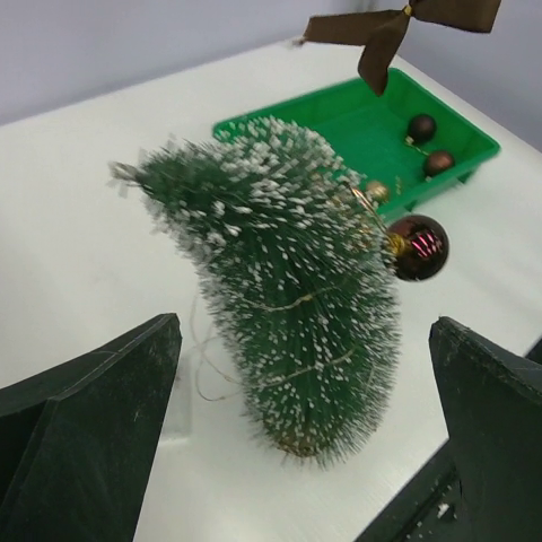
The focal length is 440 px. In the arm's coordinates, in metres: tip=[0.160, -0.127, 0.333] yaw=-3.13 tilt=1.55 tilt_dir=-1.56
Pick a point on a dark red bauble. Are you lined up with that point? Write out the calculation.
Dark red bauble: pixel (422, 247)
Spot straight below the gripper: (263, 510)
Offset right in the image: about 0.068 m
Offset up in the image: about 0.077 m
Image right, in the arm's axes = (cos(yaw), sin(yaw)) = (cos(-3.13), sin(-3.13)) = (-1.000, -0.012)
Image up, in the arm's axes = (-sin(yaw), cos(yaw)) = (0.012, -1.000)
Move = offset right * image right + offset up * image up = 0.068 * (-1.000, -0.012) + 0.077 * (0.012, -1.000) = (-0.067, -0.078) m
Target = tip + move = (0.160, -0.127) + (-0.067, -0.078) = (0.093, -0.205) m
Length of the move = sqrt((-0.067)^2 + (-0.078)^2) = 0.103 m
Lined up (within 0.02 m)? 0.103 >= 0.02, so no
